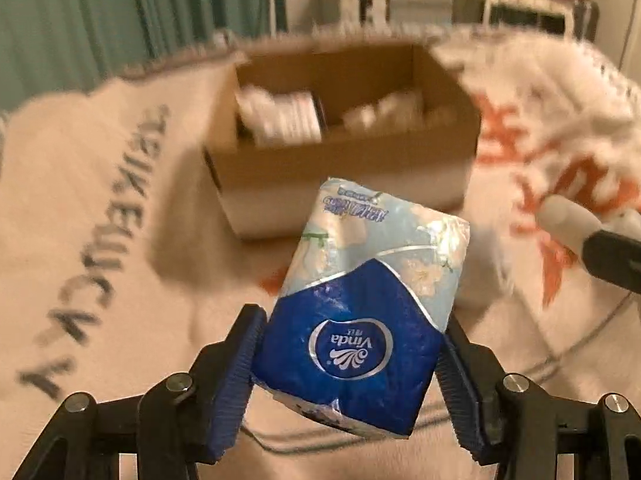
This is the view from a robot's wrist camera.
the blue-and-white tissue pack aperture needed	2 inches
the cardboard box @ (268, 189) camera range	11 inches
camera depth of the blue-and-white tissue pack	4 inches
